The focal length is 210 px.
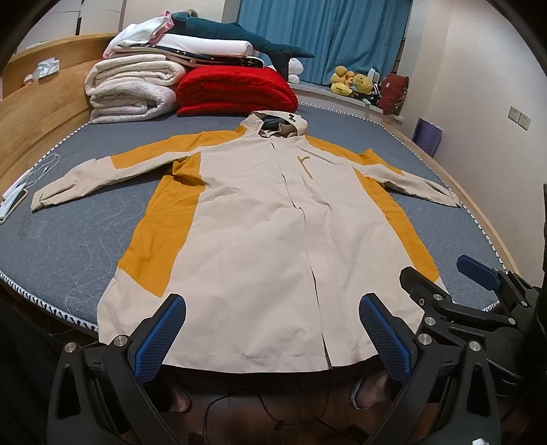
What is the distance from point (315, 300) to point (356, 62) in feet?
6.92

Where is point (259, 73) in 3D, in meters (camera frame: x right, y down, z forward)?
(-0.061, -0.728, 0.787)

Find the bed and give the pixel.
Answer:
(68, 233)

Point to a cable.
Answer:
[44, 168]

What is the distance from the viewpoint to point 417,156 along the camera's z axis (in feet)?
3.33

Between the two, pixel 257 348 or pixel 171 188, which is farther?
pixel 171 188

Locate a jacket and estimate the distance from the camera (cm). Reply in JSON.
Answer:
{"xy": [260, 219], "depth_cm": 39.9}

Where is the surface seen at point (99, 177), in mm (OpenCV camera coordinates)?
(-504, -153, 450)

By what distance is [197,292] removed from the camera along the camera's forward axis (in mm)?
279

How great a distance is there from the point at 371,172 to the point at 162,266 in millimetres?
663

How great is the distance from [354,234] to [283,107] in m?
0.77

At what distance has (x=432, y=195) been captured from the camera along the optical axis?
67.2cm

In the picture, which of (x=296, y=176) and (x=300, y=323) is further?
(x=296, y=176)

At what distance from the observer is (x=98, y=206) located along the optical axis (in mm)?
405

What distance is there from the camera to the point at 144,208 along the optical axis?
0.42m

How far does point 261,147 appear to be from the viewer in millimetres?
626

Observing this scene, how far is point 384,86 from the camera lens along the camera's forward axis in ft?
4.16

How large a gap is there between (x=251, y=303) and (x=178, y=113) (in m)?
0.96

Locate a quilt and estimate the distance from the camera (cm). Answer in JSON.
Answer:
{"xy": [236, 91], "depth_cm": 79.6}

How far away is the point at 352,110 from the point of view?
1390mm

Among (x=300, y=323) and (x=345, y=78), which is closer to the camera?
(x=300, y=323)
